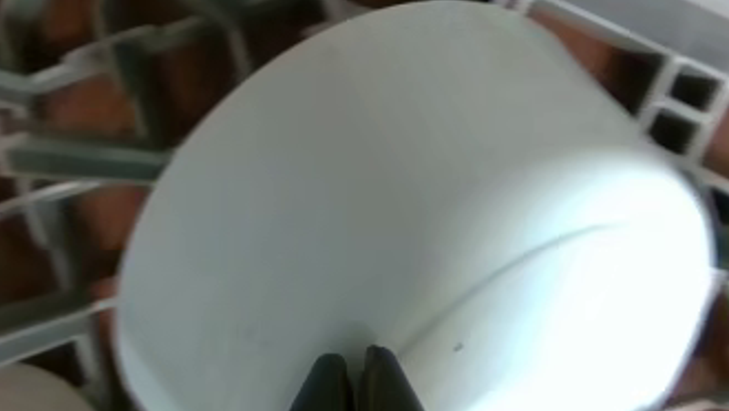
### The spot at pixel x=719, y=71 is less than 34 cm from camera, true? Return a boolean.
True

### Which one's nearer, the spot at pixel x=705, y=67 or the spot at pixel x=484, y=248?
The spot at pixel x=484, y=248

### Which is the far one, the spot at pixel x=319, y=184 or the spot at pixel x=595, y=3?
The spot at pixel x=595, y=3

